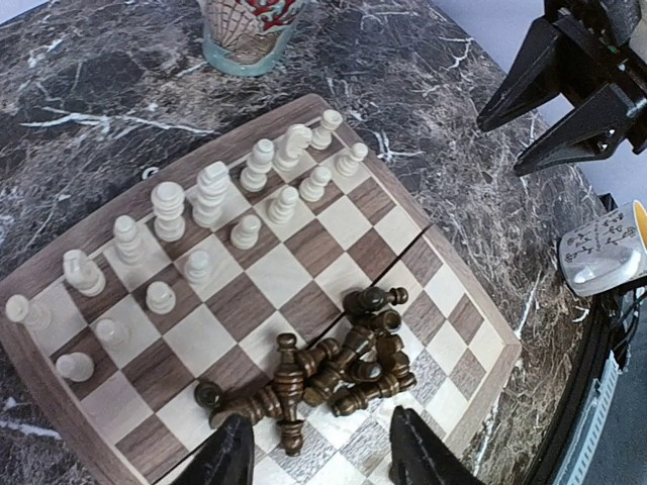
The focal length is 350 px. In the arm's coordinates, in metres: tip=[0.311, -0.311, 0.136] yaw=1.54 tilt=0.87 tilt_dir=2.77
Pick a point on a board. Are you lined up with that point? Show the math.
Board: pixel (133, 423)
Where the gripper would land if lowered vertically: (263, 407)
Offset right in the picture ≈ -0.068 m
Offset up in the picture ≈ -0.015 m
Picture right, in the arm's axes = (cos(yaw), sin(yaw)) = (cos(1.54), sin(1.54)) = (0.031, 1.000)
Picture up, in the arm's axes = (-sin(yaw), cos(yaw)) = (-1.000, 0.031)
Move = offset right × picture right + offset up × picture up = -0.068 × (0.031, 1.000) + (-0.015) × (-1.000, 0.031) = (0.013, -0.068) m
Target = tip + move = (0.311, -0.311) + (0.013, -0.068) = (0.324, -0.379) m
Length of the move = √(0.013² + (-0.068)²) = 0.069 m
Lined up (within 0.02 m)? 0.069 ≥ 0.02, so no
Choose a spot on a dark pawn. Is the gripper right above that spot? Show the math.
Dark pawn: pixel (369, 300)
Where the gripper would land if lowered vertically: (263, 407)
Offset right in the picture ≈ 0.057 m
Offset up in the picture ≈ 0.058 m
Picture right, in the arm's axes = (cos(yaw), sin(yaw)) = (cos(1.54), sin(1.54)) = (0.031, 1.000)
Picture up, in the arm's axes = (-sin(yaw), cos(yaw)) = (-1.000, 0.031)
Move = offset right × picture right + offset up × picture up = 0.057 × (0.031, 1.000) + 0.058 × (-1.000, 0.031) = (-0.056, 0.059) m
Target = tip + move = (0.311, -0.311) + (-0.056, 0.059) = (0.255, -0.252) m
Length of the move = √((-0.056)² + 0.059²) = 0.081 m
Lined up (within 0.02 m)? 0.081 ≥ 0.02, so no
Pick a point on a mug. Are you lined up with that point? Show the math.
Mug: pixel (603, 255)
Where the gripper would land if lowered vertically: (263, 407)
Offset right in the picture ≈ 0.365 m
Offset up in the picture ≈ 0.112 m
Picture right, in the arm's axes = (cos(yaw), sin(yaw)) = (cos(1.54), sin(1.54)) = (0.031, 1.000)
Picture up, in the arm's axes = (-sin(yaw), cos(yaw)) = (-1.000, 0.031)
Move = offset right × picture right + offset up × picture up = 0.365 × (0.031, 1.000) + 0.112 × (-1.000, 0.031) = (-0.101, 0.368) m
Target = tip + move = (0.311, -0.311) + (-0.101, 0.368) = (0.210, 0.057) m
Length of the move = √((-0.101)² + 0.368²) = 0.382 m
Lined up (within 0.02 m)? 0.382 ≥ 0.02, so no
